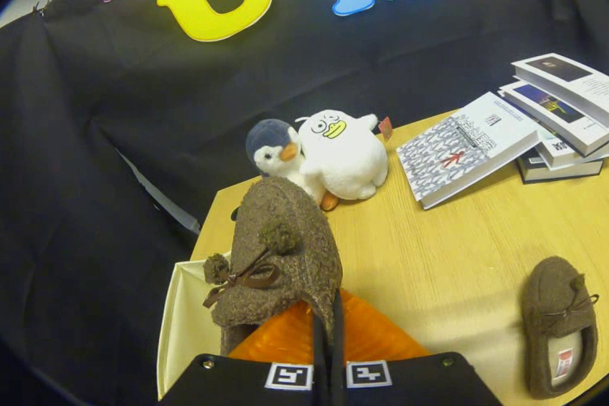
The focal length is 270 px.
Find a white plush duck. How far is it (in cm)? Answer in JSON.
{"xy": [343, 154], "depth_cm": 46.3}
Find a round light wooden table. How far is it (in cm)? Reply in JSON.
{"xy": [451, 252], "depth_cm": 35.9}
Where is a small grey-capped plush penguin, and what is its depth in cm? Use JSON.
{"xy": [272, 146], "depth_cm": 43.7}
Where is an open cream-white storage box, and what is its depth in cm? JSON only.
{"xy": [181, 325], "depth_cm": 25.4}
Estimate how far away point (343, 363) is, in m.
0.075
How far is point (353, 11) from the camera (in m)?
0.557
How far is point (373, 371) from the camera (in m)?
0.065
